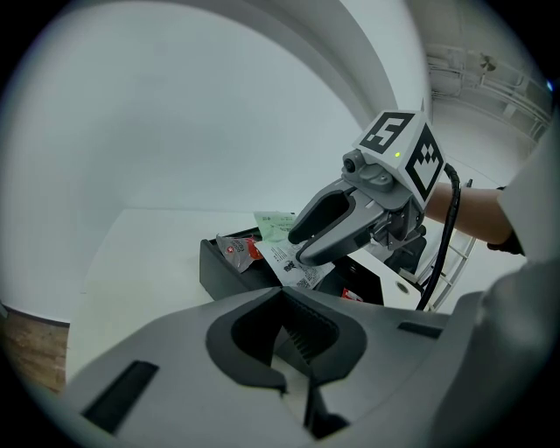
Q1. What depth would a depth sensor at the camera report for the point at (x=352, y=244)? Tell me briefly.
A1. Somewhere near 11.7cm.

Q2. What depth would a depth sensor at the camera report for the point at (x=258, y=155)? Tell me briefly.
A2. Somewhere near 38.2cm.

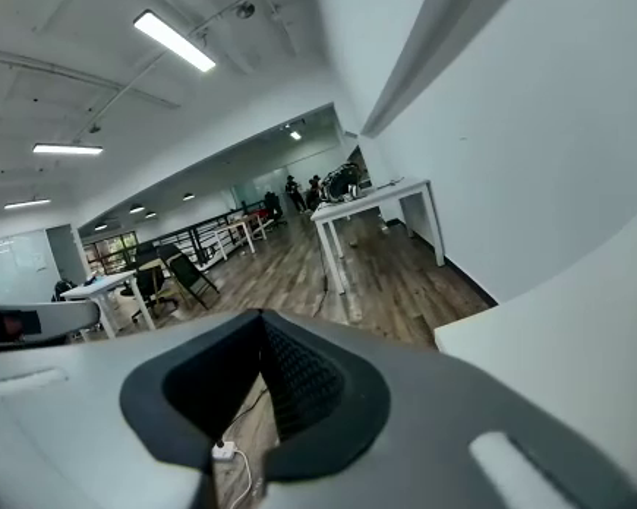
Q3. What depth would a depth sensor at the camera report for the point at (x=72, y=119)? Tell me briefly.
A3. Somewhere near 190.2cm.

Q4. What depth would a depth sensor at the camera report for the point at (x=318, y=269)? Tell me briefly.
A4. Somewhere near 293.9cm.

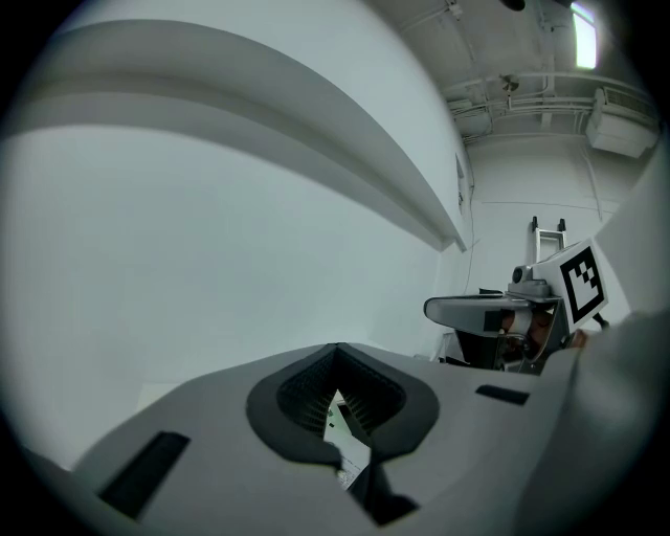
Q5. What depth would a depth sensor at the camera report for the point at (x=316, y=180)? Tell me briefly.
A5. Somewhere near 43.2cm.

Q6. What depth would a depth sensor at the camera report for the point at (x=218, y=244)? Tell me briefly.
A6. Somewhere near 29.8cm.

